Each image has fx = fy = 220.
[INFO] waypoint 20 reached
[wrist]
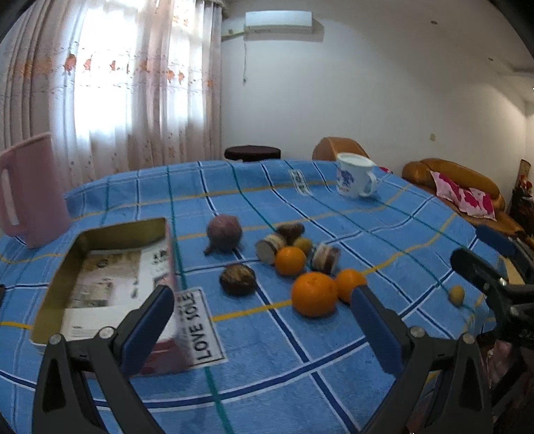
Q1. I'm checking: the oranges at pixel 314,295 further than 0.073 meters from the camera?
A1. yep

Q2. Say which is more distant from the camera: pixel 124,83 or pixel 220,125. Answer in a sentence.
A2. That's pixel 220,125.

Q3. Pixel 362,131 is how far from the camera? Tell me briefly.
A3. Looks like 2.300 meters.

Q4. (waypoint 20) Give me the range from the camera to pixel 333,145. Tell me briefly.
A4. About 1.470 meters from the camera.

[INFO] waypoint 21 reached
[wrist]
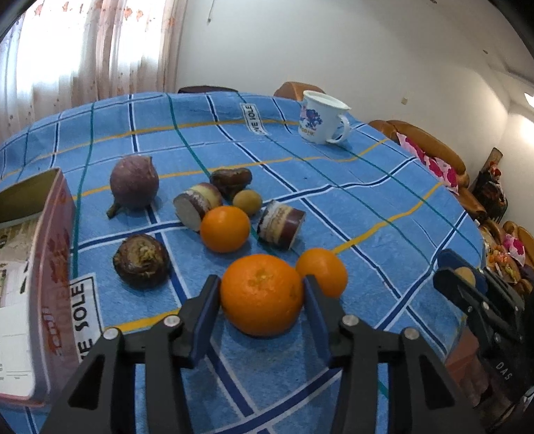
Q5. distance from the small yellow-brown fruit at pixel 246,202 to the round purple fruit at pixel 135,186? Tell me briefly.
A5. About 0.098 meters.

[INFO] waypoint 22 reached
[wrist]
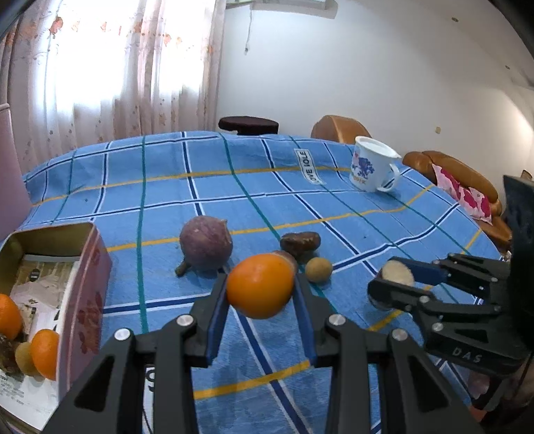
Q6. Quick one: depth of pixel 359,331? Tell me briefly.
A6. Around 0.068 meters.

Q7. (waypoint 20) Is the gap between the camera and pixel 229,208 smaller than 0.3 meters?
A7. nope

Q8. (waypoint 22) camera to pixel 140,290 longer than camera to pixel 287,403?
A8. yep

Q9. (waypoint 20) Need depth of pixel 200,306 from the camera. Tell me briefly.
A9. About 0.196 meters from the camera.

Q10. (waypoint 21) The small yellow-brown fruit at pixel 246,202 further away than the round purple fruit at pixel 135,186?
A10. yep

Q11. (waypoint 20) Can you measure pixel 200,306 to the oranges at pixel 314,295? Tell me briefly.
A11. roughly 0.113 meters

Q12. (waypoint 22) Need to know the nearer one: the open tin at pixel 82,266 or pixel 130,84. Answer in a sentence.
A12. The open tin at pixel 82,266 sits closer.

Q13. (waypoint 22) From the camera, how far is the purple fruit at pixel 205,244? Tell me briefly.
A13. Around 0.165 meters.

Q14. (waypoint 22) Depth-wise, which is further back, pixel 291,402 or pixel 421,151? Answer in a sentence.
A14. Pixel 421,151 is the more distant one.

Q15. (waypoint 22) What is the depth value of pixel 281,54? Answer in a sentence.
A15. The camera is 1.891 meters from pixel 281,54.

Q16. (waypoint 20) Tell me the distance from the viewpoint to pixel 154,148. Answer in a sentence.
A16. I'd say 1.358 meters.

